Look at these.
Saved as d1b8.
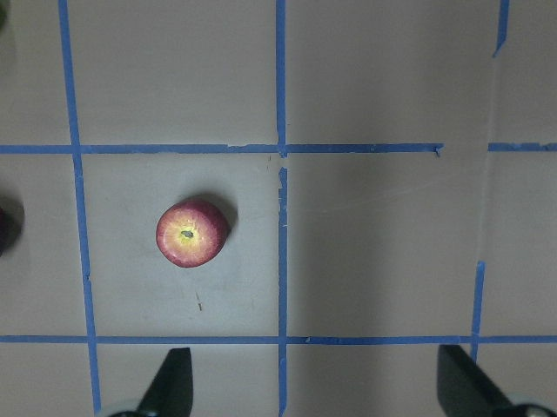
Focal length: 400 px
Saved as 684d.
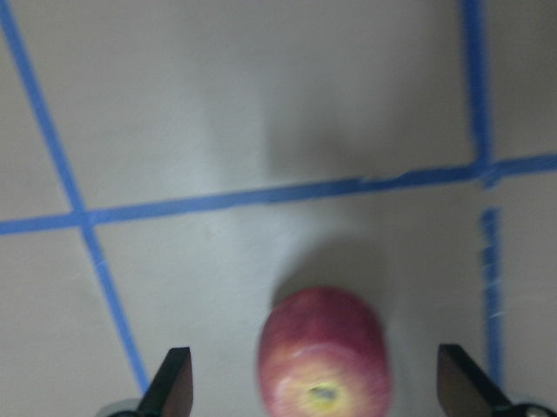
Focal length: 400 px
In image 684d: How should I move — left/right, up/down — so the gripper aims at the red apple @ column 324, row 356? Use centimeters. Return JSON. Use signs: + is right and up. {"right_cm": 0.8, "up_cm": -1.8}
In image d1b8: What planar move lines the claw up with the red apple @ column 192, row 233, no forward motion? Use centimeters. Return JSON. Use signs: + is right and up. {"right_cm": -10.6, "up_cm": 0.4}
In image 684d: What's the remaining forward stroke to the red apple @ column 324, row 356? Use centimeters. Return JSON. {"answer_cm": 3.4}
